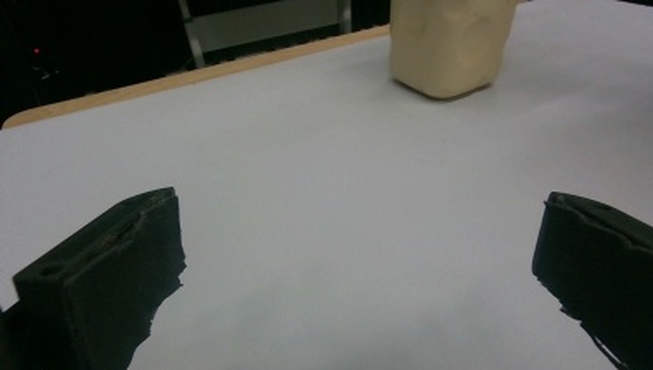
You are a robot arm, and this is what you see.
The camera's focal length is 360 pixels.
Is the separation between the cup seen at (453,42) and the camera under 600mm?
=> Yes
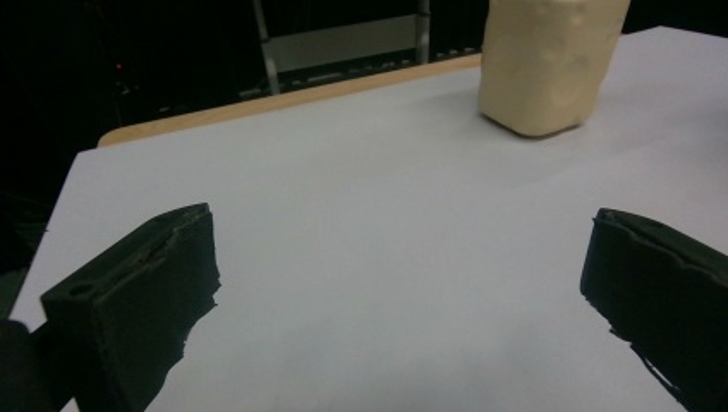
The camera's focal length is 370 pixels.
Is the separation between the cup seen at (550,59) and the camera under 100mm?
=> No
